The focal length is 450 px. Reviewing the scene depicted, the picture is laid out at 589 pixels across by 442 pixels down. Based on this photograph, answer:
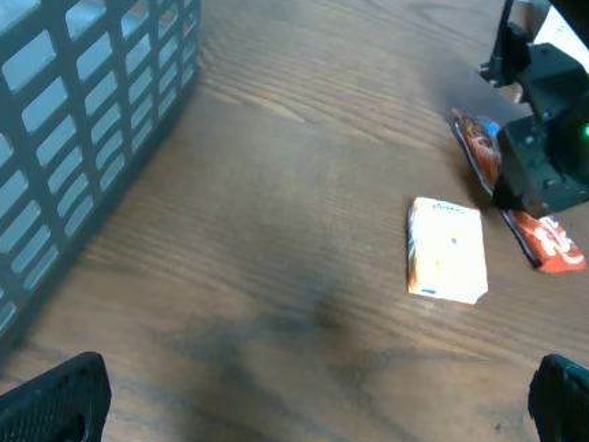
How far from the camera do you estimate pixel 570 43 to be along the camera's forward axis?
473mm

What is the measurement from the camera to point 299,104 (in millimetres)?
407

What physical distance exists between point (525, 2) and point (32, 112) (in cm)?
61.0

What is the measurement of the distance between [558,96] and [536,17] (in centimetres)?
30.5

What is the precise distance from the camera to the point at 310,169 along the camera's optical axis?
0.369 metres

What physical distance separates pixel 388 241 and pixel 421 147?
111 millimetres

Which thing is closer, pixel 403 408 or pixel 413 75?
pixel 403 408

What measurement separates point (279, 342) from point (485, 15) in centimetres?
48.5

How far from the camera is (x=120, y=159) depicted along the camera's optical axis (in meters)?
0.289

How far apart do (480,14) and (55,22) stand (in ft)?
1.700

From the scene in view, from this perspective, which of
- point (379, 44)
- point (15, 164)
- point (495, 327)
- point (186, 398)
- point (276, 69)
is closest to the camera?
point (15, 164)

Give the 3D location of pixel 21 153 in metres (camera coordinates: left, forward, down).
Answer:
(0.113, 0.189, -0.028)

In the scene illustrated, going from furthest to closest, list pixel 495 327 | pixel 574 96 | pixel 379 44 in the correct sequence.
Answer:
pixel 379 44 > pixel 495 327 > pixel 574 96

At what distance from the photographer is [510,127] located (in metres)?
0.298

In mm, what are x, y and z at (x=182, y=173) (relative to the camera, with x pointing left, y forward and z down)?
(86, 348, -37)

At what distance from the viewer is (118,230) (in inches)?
12.40

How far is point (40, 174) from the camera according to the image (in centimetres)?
21.0

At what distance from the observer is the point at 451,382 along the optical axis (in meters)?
0.292

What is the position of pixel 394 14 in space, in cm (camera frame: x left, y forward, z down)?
(-11.6, 51.0, -24.0)

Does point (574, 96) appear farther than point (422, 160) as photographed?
No

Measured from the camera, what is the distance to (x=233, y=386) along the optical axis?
271mm

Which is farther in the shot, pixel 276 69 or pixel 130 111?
pixel 276 69

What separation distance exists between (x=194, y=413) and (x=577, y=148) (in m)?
0.285
